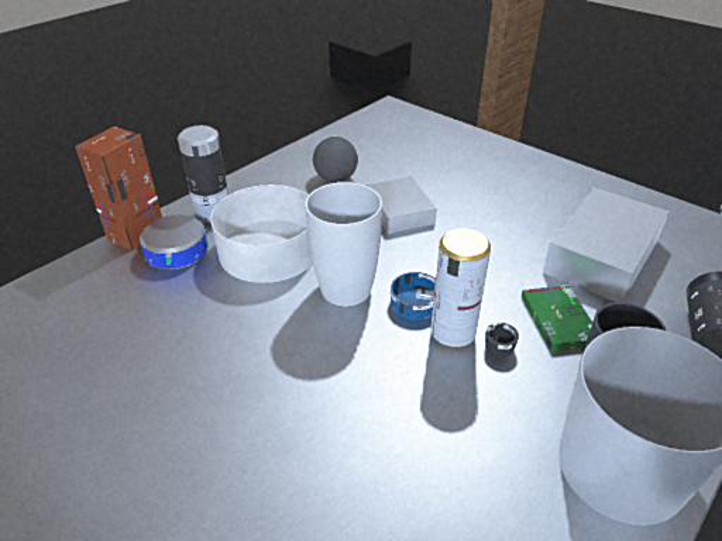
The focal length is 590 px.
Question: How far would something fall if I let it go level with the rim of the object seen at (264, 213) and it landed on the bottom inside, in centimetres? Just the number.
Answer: 5.9

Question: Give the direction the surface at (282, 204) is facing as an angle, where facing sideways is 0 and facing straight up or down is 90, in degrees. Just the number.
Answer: 1

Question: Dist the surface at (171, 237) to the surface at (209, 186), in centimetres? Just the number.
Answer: 9.1

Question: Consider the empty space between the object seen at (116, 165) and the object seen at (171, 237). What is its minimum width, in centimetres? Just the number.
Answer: 1.3

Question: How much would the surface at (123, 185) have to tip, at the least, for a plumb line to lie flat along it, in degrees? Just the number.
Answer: 0

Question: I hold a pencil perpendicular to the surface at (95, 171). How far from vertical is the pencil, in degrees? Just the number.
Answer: 90

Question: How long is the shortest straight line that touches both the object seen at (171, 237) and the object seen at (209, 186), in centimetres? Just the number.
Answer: 2.4

